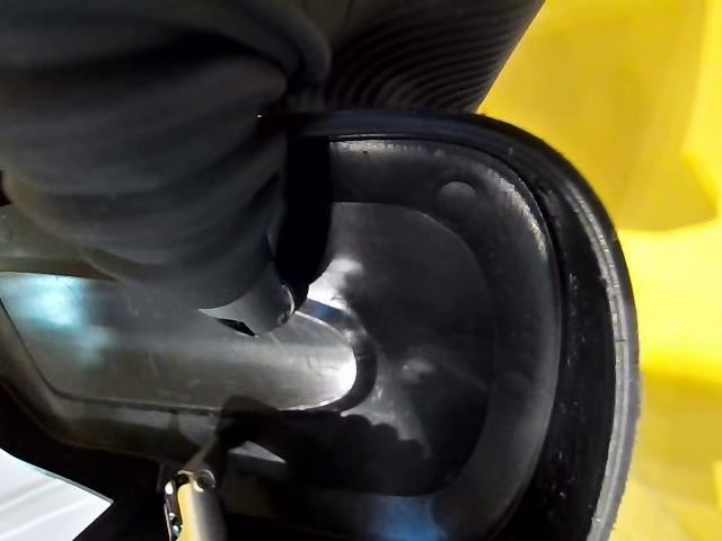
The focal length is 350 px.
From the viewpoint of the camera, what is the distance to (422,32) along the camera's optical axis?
3.31 inches

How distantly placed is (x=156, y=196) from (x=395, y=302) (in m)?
0.065

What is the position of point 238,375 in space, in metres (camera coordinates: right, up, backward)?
(-0.037, -0.031, -0.124)

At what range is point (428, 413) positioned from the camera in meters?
0.107

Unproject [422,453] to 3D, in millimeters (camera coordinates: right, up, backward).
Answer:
(24, -51, -110)

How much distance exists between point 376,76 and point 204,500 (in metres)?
0.123

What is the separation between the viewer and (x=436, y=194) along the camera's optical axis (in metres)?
0.087

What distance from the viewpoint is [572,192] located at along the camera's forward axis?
6.9cm

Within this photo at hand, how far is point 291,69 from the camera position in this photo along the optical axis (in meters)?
0.064

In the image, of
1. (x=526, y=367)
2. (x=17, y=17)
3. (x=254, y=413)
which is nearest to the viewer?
(x=17, y=17)

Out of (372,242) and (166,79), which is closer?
(166,79)

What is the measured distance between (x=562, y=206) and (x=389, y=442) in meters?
0.082

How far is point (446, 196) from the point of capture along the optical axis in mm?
86

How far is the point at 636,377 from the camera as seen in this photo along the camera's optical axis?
65 mm

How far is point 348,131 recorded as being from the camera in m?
0.076

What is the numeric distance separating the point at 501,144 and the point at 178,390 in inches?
5.24

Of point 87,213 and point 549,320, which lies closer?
point 87,213

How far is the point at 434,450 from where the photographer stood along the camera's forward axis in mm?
109

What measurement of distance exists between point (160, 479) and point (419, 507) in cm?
10.0

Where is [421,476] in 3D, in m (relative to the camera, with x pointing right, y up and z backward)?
(0.024, -0.059, -0.112)

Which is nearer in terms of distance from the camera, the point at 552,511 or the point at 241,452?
the point at 552,511

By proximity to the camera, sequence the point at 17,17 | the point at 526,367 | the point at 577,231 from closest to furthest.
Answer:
1. the point at 17,17
2. the point at 577,231
3. the point at 526,367
